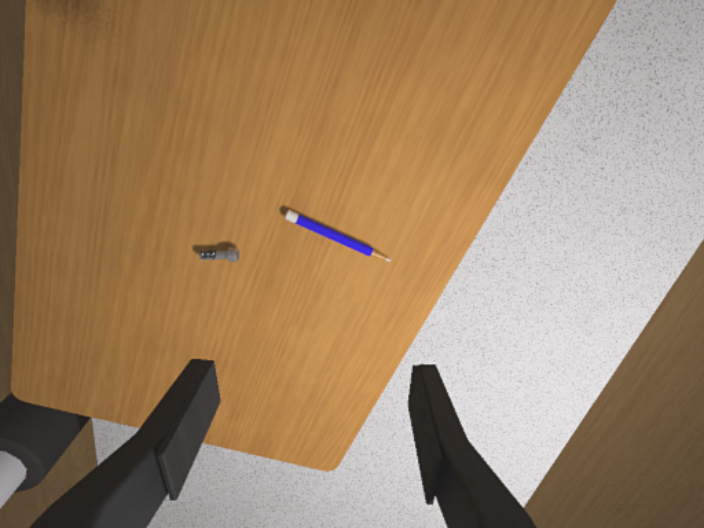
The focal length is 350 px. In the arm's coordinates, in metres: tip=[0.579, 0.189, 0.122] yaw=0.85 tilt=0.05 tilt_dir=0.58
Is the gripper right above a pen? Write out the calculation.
Pen: pixel (333, 235)
Where the gripper would land: (326, 212)
Gap right in the picture ≈ 0.006 m
Gap up in the picture ≈ -0.017 m
Picture right, in the arm's axes = (cos(yaw), sin(yaw)) = (cos(0.85), sin(0.85)) = (0.660, 0.751)
Picture up, in the arm's axes = (-sin(yaw), cos(yaw)) = (-0.751, 0.660)
Move = gap right × picture right + gap up × picture up = 0.006 × (0.660, 0.751) + (-0.017) × (-0.751, 0.660) = (0.017, -0.007) m
Target = tip + move = (0.579, 0.189) + (0.017, -0.007) = (0.596, 0.182) m
Distance to move = √(0.017² + (-0.007)²) = 0.018 m
Lined up (within 0.02 m)? 0.018 < 0.02, so yes
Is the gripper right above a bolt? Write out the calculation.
Bolt: pixel (220, 255)
Where the gripper would land: (326, 212)
Gap right in the picture ≈ -0.087 m
Gap up in the picture ≈ -0.035 m
Picture right, in the arm's axes = (cos(yaw), sin(yaw)) = (cos(0.85), sin(0.85)) = (0.660, 0.751)
Picture up, in the arm's axes = (-sin(yaw), cos(yaw)) = (-0.751, 0.660)
Move = gap right × picture right + gap up × picture up = -0.087 × (0.660, 0.751) + (-0.035) × (-0.751, 0.660) = (-0.031, -0.088) m
Target = tip + move = (0.579, 0.189) + (-0.031, -0.088) = (0.548, 0.101) m
Distance to move = √((-0.031)² + (-0.088)²) = 0.093 m
Lined up (within 0.02 m)? 0.093 ≥ 0.02, so no
